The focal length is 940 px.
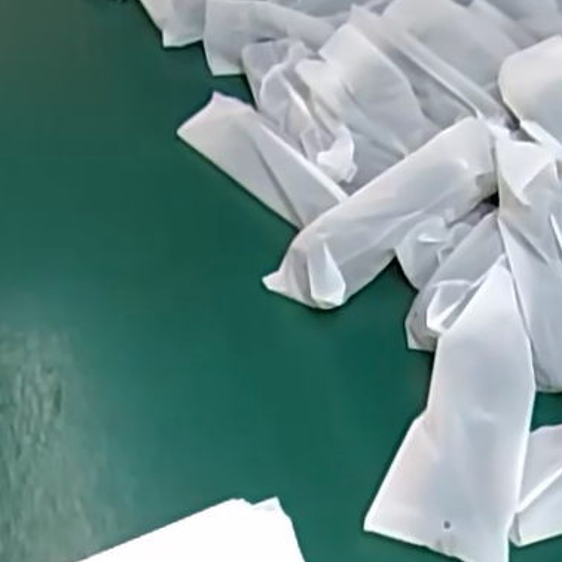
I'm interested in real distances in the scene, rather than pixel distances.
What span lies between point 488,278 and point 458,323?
0.031 m

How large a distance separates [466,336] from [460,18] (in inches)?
9.17

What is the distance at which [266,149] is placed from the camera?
22.21 inches

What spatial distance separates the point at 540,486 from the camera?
43.0 centimetres

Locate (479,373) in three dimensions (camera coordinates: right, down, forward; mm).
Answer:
(98, 46, 465)

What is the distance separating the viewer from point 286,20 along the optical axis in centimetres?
65.4

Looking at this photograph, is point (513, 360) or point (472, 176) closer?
point (513, 360)

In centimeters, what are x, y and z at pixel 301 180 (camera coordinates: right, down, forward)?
(1.2, -5.8, 54.5)

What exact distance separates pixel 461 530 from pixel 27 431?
203 millimetres

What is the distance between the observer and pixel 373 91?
58.9cm

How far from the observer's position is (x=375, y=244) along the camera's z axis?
507 mm

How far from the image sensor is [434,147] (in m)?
0.529

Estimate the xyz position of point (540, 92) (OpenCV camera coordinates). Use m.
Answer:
(0.152, -0.111, 0.539)

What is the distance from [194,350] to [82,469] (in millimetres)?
137

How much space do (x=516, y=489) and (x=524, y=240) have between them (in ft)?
0.442

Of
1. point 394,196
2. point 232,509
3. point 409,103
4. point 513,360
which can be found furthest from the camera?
point 409,103

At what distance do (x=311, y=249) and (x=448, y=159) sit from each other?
0.312ft

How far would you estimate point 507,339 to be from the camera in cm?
47.5

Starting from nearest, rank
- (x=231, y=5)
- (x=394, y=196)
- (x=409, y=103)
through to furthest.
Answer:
(x=394, y=196)
(x=409, y=103)
(x=231, y=5)

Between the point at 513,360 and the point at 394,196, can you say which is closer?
the point at 513,360

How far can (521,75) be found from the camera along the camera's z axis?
540 millimetres

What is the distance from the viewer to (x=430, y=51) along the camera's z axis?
0.591 meters

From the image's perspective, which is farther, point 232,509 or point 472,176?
point 472,176
